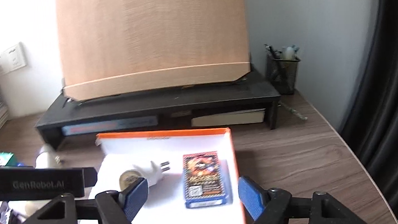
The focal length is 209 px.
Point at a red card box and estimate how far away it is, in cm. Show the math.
Pixel: (204, 179)
Edges: (184, 181), (223, 177)
Size in pixels = √((223 - 184)² + (181 - 177)²) = 39 px
Physical size ≈ 5.6 cm
Depth = focal length × physical size / size in pixels = 209 × 5.6 / 39 = 30.0 cm
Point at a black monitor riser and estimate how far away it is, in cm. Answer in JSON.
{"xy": [163, 105], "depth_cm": 35.4}
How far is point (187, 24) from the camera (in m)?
0.35
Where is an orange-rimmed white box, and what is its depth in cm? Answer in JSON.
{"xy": [229, 147], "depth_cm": 30.0}
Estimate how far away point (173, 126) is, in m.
0.42
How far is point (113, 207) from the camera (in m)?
0.08
